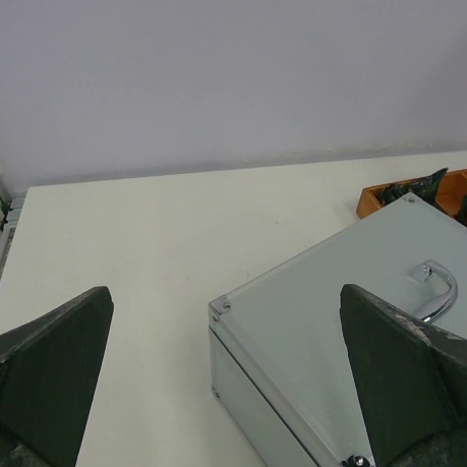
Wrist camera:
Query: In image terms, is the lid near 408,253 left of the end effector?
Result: No
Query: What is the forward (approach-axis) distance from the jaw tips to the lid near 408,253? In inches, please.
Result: 5.1 inches
